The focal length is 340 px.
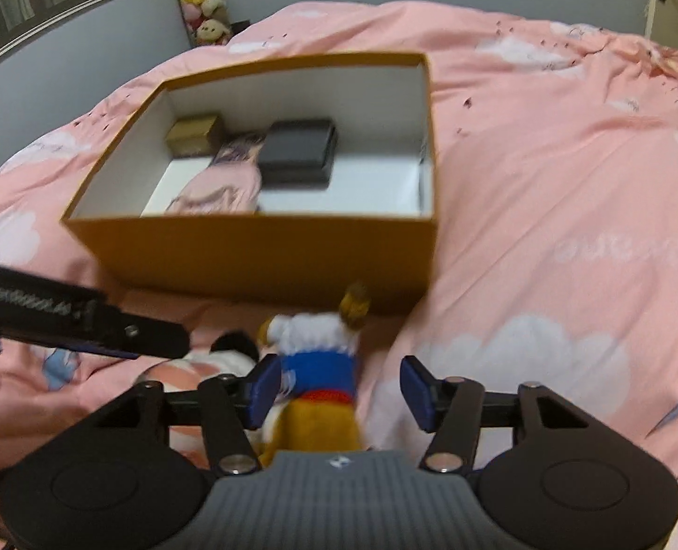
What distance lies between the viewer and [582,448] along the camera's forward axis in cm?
5.0

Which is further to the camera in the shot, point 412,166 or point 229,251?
point 412,166

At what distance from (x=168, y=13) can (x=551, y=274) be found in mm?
2248

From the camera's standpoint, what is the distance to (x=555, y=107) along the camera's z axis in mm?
401

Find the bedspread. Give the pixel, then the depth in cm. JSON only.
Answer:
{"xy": [558, 173], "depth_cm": 21.8}

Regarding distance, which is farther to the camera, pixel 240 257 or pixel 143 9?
pixel 143 9

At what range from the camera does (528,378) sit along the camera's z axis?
144mm

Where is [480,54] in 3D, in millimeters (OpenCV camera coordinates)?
(242, -380, 481)

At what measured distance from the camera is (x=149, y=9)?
127.7 cm

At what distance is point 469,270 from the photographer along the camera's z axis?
0.698 ft

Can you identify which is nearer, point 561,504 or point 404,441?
point 561,504

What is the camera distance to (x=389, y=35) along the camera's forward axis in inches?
20.13

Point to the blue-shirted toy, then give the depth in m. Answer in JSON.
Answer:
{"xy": [318, 376], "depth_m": 0.198}

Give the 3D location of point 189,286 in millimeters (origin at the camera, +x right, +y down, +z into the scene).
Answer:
(-128, 9, 284)

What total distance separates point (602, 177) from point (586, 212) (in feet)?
0.146

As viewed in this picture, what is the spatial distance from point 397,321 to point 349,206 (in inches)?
5.00

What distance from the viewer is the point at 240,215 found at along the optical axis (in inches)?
7.66

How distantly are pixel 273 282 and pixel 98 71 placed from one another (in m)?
1.688

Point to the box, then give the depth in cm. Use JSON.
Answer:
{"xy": [263, 249], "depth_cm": 22.0}

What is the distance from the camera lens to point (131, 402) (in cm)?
7.3
